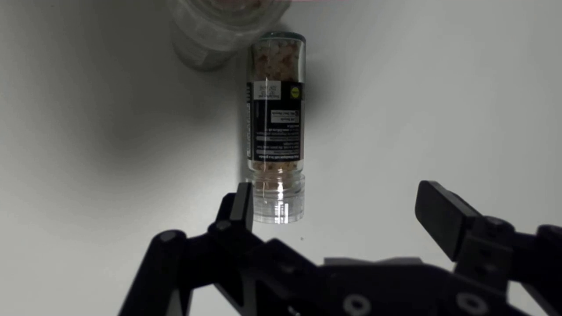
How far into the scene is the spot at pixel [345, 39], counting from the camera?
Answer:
That's 25.4 centimeters.
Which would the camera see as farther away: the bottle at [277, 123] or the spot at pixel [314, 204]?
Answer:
The spot at pixel [314, 204] is further away.
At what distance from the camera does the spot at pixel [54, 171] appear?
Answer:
Around 20.2 centimeters.
